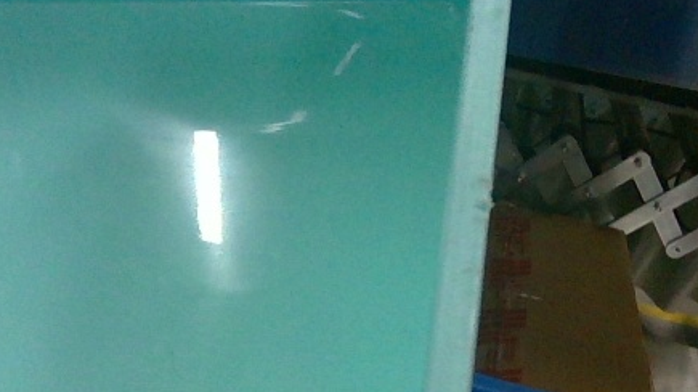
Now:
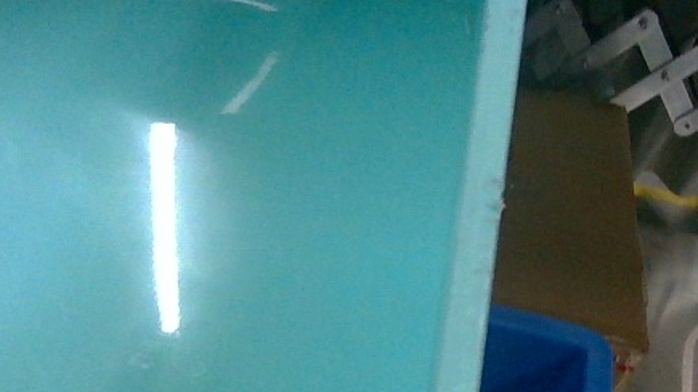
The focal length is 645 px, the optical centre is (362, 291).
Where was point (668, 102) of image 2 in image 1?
[660, 228]
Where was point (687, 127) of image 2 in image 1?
[677, 251]
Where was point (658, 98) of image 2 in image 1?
[651, 225]
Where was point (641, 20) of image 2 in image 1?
[635, 159]
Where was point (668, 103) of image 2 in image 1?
[660, 229]
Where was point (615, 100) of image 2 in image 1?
[614, 225]
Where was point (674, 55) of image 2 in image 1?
[664, 189]
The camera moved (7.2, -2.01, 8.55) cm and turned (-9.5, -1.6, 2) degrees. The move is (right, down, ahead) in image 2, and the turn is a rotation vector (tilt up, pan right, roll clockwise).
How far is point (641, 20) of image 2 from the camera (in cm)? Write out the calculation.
Same point in image 1: (635, 159)
Lens distortion: small
With the camera's turn undone = (635, 159) rotated by (9.5, 1.6, -2) degrees = (664, 29)
Disparity in x = 664 - 641 = 23 px
Pixels from centre = 664 - 362 = 302 px
Depth = (focal length * move right - pixels from centre * move ahead) / disparity = (645 * 7.2 - 302 * 8.55) / 23 = (4644 - 2582.1) / 23 = 2061.9 / 23 = 89.6 cm
